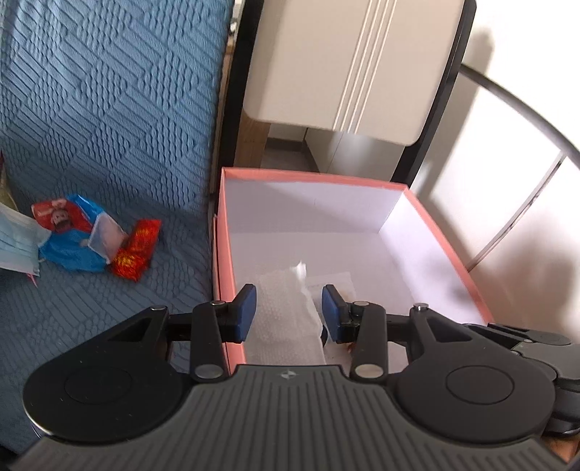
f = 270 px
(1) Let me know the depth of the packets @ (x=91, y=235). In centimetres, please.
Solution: 28.1cm.
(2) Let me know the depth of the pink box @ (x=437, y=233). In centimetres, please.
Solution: 36.9cm.
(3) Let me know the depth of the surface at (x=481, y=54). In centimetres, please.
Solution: 36.0cm.
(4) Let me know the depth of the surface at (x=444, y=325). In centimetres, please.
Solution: 8.0cm.
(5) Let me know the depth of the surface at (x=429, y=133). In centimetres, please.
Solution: 39.9cm.
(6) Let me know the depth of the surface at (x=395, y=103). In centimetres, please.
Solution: 35.6cm.
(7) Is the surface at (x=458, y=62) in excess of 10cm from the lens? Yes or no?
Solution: Yes.
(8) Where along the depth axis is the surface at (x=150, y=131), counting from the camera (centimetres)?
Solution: 30.5cm.
